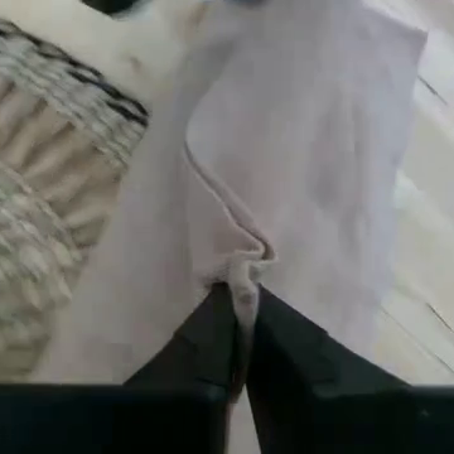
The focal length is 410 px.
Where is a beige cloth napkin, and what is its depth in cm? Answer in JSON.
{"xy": [256, 201], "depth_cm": 18.8}
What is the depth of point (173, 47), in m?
0.21
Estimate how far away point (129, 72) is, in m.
0.20
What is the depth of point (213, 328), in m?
0.07
